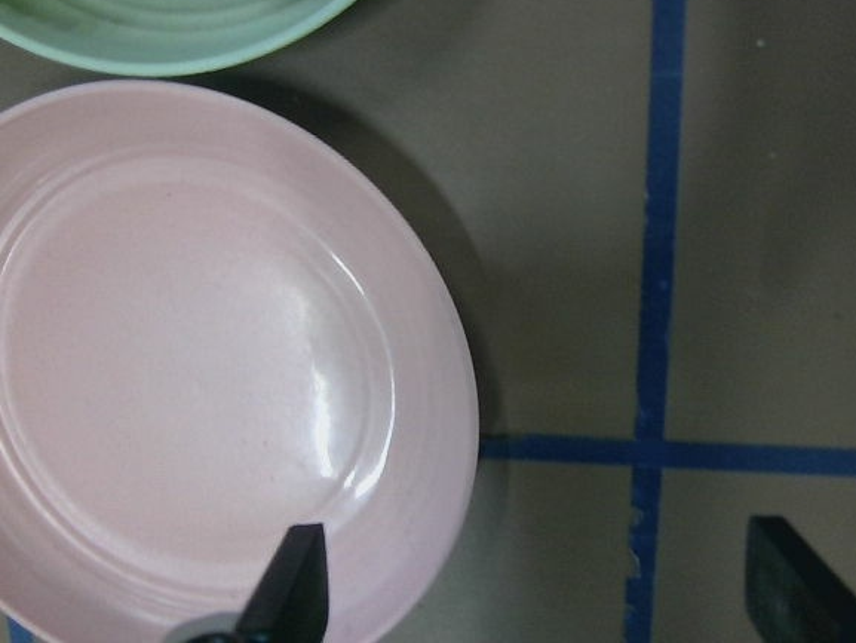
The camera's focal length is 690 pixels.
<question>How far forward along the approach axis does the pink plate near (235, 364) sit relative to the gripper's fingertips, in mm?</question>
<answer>Close to 80 mm.</answer>
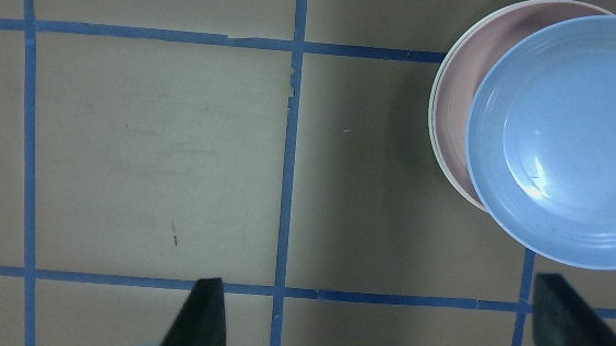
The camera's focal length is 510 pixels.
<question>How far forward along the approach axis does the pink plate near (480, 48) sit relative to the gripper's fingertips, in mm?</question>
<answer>Close to 299 mm.</answer>
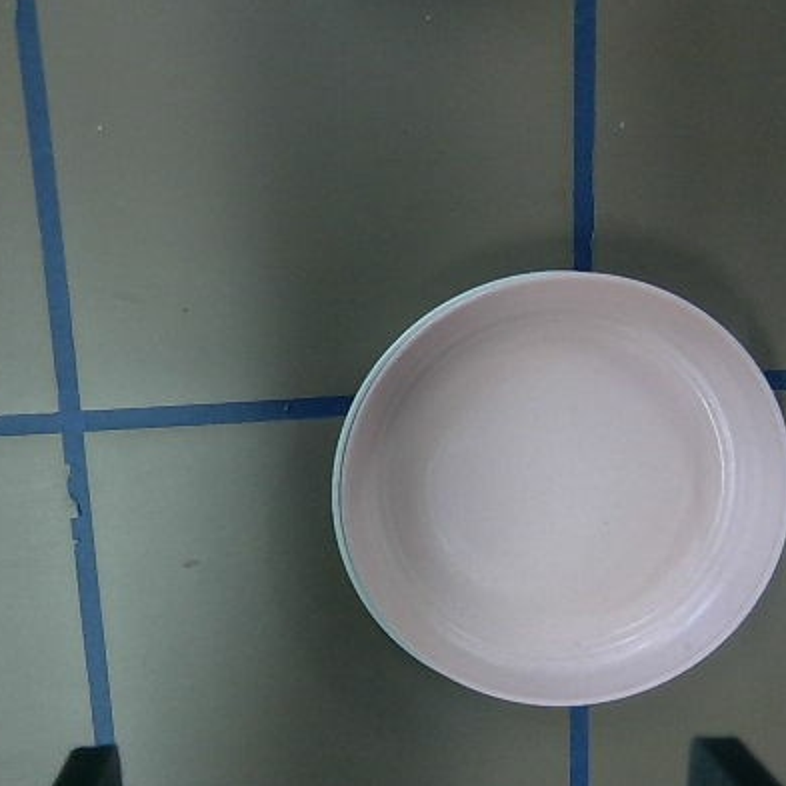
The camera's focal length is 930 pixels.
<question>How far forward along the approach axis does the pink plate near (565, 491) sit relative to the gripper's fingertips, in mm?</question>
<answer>Close to 288 mm.</answer>
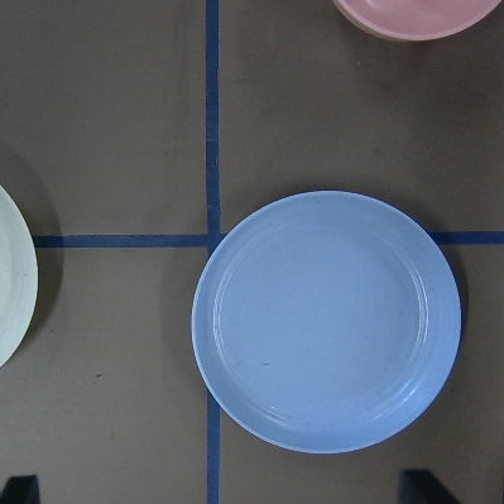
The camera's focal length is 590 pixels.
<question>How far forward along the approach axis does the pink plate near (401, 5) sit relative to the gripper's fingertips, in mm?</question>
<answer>Close to 297 mm.</answer>
